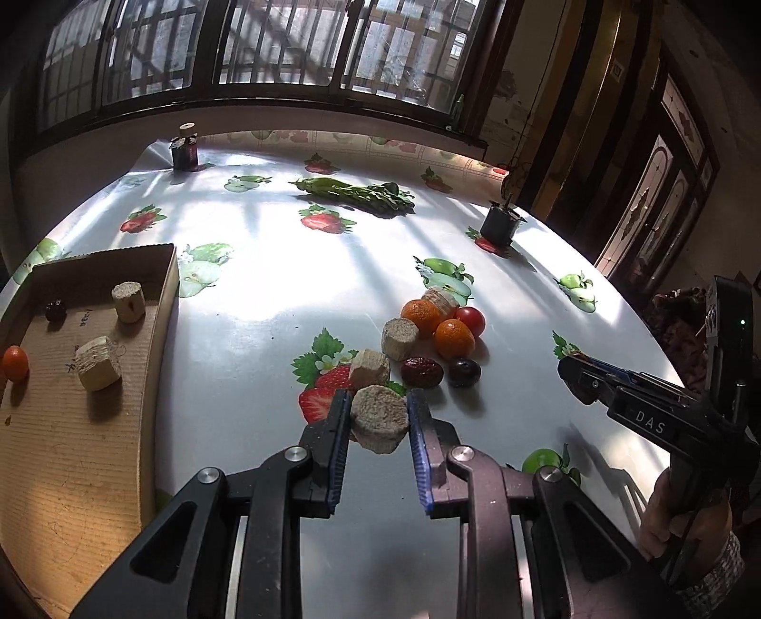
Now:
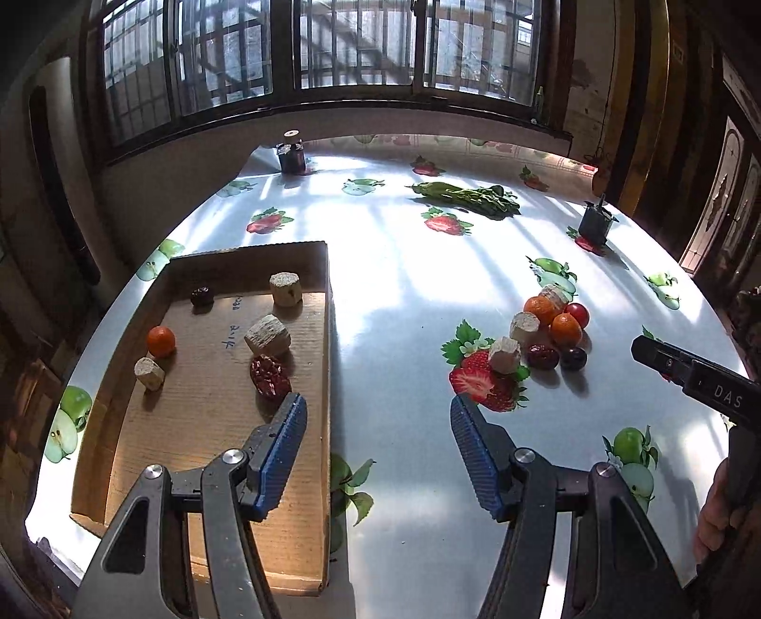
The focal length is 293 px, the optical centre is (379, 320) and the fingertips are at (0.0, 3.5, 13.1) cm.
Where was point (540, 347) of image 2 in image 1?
[417, 360]
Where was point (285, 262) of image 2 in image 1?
[134, 269]
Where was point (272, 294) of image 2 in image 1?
[115, 307]
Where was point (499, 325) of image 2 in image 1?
[368, 334]
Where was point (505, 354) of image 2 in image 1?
[367, 372]
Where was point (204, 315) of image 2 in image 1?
[55, 333]
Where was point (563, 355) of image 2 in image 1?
[450, 369]
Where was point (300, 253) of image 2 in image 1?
[149, 258]
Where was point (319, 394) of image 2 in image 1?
[140, 427]
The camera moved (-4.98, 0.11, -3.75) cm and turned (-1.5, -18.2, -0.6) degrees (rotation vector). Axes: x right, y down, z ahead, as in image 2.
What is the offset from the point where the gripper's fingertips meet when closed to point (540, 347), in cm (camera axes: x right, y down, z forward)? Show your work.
In image 1: (417, 360)
Lens distortion: too large to triangulate
Estimated depth ~ 22.7 cm
Right of the camera ~ 14.0 cm
Down from the camera ~ 2.3 cm
Offset = (right, down, depth) - fingertips = (14.0, 2.3, 22.7) - (0.0, 3.5, 13.1) = (14.0, -1.2, 9.6) cm
Would closing now pinch that exact spot? no
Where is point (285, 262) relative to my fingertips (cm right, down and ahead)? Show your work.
In image 1: (134, 269)
Lens distortion: too large to triangulate
Estimated depth ~ 29.9 cm
Right of the camera ~ -10.1 cm
Down from the camera ~ -6.2 cm
Offset = (right, down, depth) - fingertips = (-10.1, -6.2, 29.9) - (0.0, 3.5, 13.1) = (-10.1, -9.7, 16.8) cm
Would closing now pinch that exact spot? no
